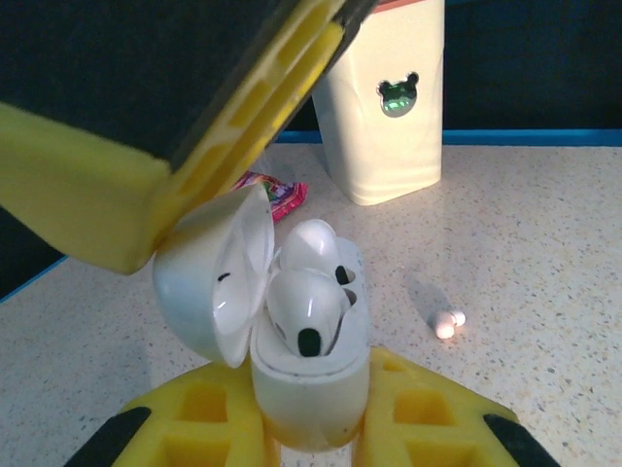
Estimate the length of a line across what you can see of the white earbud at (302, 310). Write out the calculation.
True size ≈ 1.3 cm
Edge pixels: (266, 296), (339, 325)
Apparent size = √((339 - 266)² + (325 - 296)²) = 79 px
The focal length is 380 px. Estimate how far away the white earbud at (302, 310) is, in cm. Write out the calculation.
Distance from the camera = focal length × true size / apparent size = 380 × 1.3 / 79 = 6.3 cm
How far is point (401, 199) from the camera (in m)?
0.45
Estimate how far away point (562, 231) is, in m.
0.34
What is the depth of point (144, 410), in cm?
6.2
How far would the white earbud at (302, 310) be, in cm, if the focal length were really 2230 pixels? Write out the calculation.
Distance from the camera = focal length × true size / apparent size = 2230 × 1.3 / 79 = 36.7 cm
